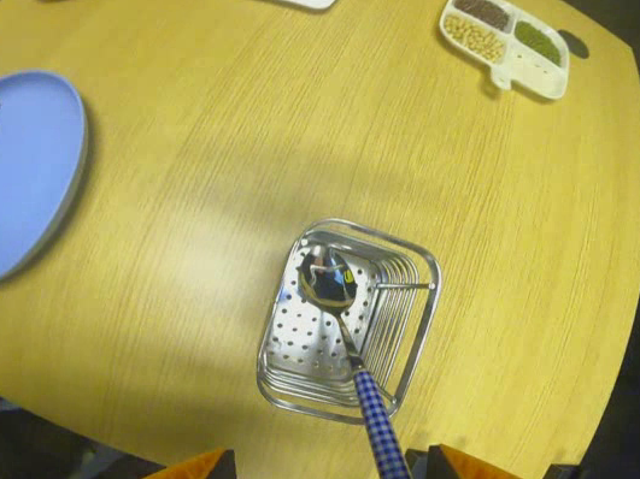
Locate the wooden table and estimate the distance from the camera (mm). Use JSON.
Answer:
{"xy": [233, 120], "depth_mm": 292}

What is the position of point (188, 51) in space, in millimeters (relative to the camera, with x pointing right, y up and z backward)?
(-117, 199, -303)

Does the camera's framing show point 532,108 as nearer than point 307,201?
No

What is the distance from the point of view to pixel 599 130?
0.349 m

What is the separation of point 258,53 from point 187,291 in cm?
23.7

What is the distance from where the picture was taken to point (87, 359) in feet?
0.786

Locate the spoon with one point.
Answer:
(369,403)

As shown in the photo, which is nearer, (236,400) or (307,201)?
(236,400)

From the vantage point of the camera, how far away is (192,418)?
0.242 meters

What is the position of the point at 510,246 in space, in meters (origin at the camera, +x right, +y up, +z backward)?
(0.159, -0.001, -0.305)

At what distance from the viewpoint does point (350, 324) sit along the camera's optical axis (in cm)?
27.1

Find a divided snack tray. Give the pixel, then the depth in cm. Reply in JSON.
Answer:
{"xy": [506, 39], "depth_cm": 33.7}

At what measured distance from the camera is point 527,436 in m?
0.278

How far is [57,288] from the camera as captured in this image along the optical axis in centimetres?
24.7

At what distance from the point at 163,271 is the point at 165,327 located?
4.5 centimetres

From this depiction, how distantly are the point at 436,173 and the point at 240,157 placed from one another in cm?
15.3

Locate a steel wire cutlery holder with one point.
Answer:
[405, 325]

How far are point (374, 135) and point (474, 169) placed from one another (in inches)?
3.53

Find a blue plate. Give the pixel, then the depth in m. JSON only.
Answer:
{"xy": [23, 169], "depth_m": 0.256}

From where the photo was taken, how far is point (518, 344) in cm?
29.1

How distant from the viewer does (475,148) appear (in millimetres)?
316

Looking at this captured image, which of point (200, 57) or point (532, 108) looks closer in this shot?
point (200, 57)
